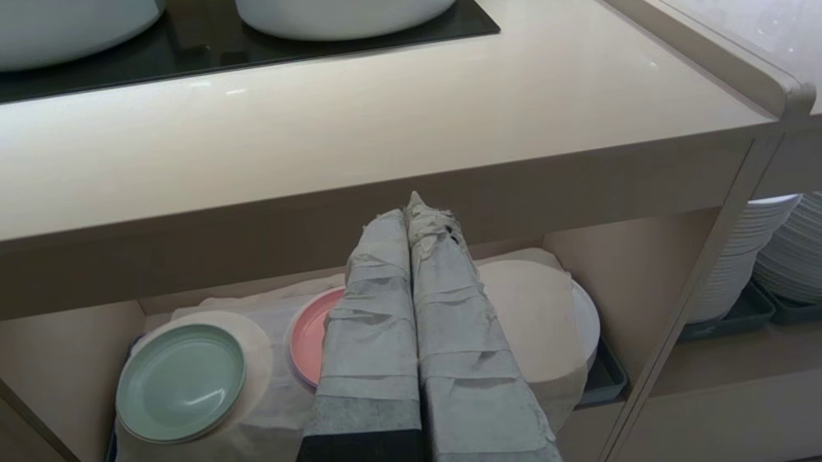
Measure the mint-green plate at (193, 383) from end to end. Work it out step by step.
Physical size ~ 18.9 cm
Endpoints: (118, 383), (242, 383)
Size in the image = 242 - 118 = 124 px
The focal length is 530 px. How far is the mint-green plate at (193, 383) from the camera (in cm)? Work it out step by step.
Depth = focal length * physical size / size in the image = 530 * 18.9 / 124 = 80.8 cm
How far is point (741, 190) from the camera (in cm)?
52.1
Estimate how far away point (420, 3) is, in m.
0.646
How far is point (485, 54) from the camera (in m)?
0.601
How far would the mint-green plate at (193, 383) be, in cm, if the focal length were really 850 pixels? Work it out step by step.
Depth = focal length * physical size / size in the image = 850 * 18.9 / 124 = 129.6 cm
